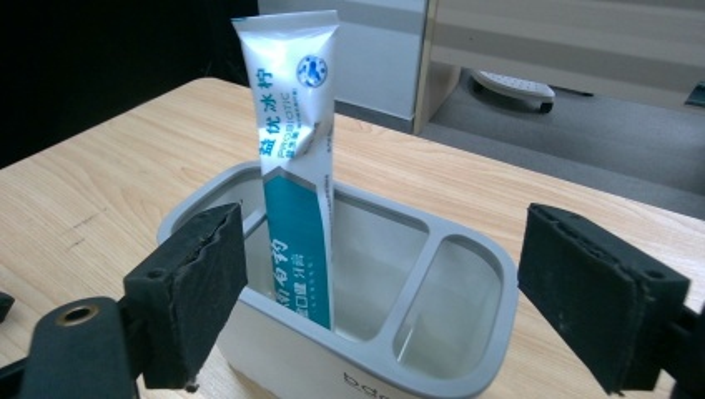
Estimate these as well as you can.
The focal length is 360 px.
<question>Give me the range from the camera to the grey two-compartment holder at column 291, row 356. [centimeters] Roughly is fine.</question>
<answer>Around 15 cm</answer>
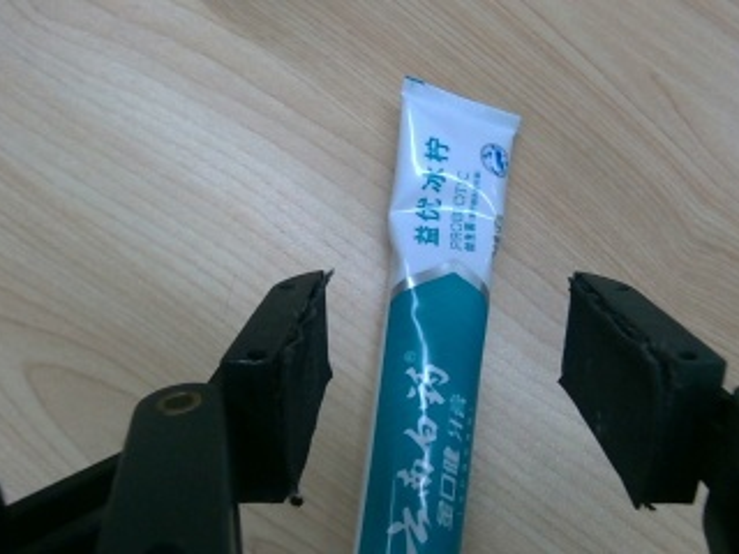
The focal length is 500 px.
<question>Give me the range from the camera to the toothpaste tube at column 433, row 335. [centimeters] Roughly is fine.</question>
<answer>Around 15 cm</answer>
